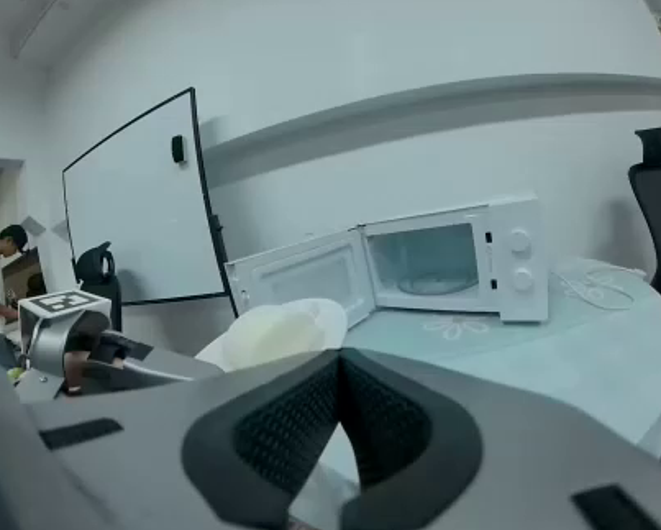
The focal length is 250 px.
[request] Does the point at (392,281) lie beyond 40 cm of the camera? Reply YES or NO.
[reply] YES
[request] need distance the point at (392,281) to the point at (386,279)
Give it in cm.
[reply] 4.0 cm
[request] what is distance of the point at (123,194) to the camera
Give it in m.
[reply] 1.029 m
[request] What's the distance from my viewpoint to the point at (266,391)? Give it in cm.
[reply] 7.7 cm
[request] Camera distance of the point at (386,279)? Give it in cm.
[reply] 75.1 cm
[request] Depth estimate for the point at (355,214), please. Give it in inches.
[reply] 44.8 in
